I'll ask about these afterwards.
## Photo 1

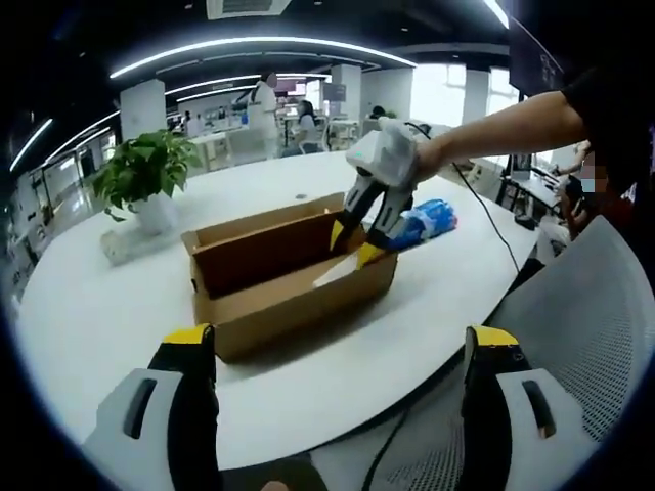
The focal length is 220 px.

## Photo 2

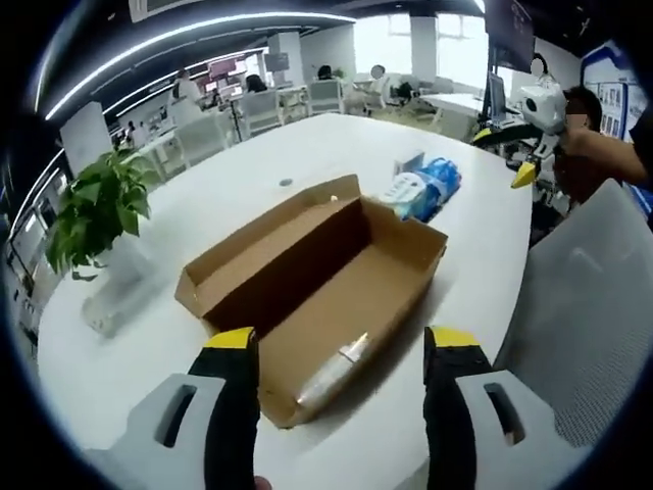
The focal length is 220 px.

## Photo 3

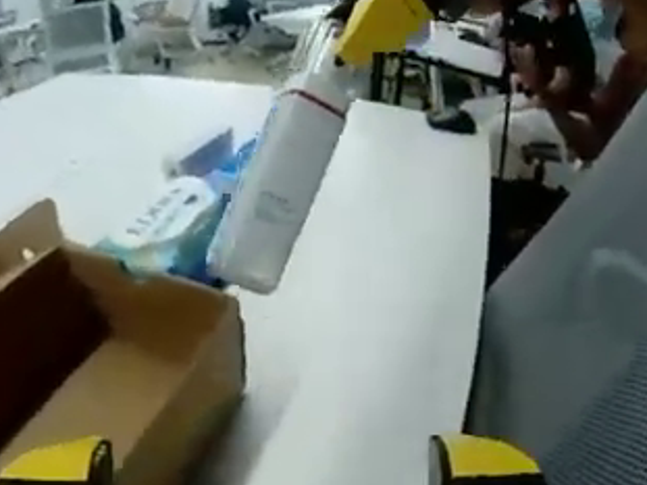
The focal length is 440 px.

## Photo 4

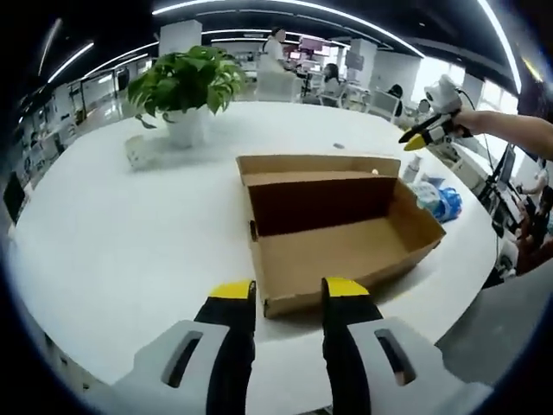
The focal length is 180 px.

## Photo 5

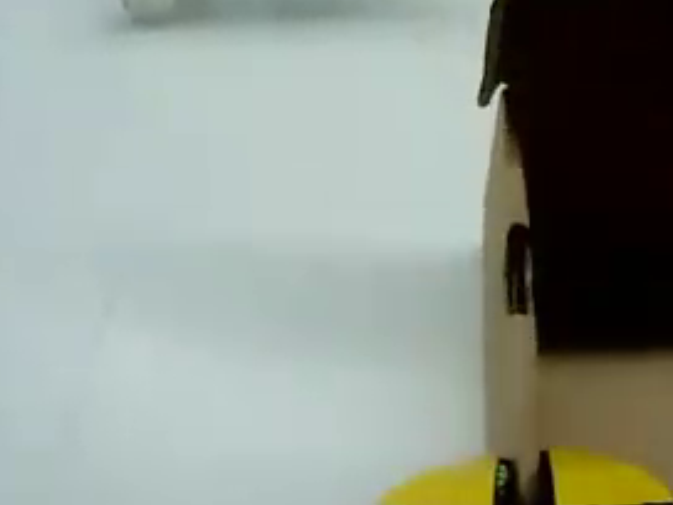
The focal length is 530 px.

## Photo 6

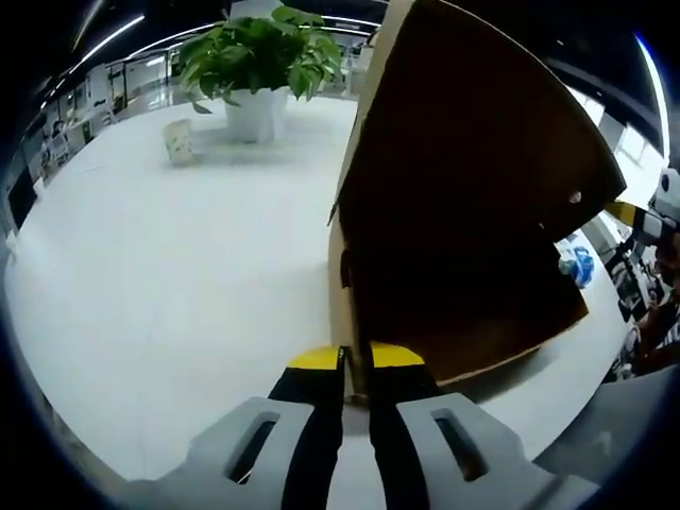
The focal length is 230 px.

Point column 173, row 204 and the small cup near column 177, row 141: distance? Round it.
16 centimetres
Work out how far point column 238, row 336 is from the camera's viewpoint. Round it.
17 centimetres
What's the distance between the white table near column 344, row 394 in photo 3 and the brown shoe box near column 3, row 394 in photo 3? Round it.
25 centimetres
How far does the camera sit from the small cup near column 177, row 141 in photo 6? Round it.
31 centimetres
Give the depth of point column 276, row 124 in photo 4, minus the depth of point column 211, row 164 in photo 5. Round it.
36 centimetres
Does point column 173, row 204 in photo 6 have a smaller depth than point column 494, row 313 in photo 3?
yes
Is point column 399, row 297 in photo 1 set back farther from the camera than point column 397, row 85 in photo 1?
no
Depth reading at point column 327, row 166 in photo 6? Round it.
39 centimetres
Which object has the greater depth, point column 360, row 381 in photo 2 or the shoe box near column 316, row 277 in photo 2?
the shoe box near column 316, row 277 in photo 2
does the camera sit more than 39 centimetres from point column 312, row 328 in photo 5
no
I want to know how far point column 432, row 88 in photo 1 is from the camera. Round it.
431 centimetres
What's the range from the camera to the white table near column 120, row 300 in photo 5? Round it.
25 centimetres
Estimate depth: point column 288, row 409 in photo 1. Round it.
19 centimetres
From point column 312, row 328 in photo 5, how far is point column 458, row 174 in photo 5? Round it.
11 centimetres
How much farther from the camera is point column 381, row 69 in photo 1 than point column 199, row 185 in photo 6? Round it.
485 centimetres
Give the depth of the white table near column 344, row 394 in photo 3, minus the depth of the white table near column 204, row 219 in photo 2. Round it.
-18 centimetres
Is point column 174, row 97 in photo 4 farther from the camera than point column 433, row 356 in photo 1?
yes
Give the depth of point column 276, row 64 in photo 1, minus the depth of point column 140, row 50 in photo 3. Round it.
145 centimetres
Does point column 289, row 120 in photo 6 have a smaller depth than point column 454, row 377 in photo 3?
no
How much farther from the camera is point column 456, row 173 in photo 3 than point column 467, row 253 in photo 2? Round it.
29 centimetres
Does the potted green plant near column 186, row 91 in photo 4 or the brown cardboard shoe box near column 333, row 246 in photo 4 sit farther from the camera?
the potted green plant
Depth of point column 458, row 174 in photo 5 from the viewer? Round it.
27 centimetres
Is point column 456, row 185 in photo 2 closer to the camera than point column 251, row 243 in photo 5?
no
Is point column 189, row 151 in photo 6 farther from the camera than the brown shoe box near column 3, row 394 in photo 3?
yes
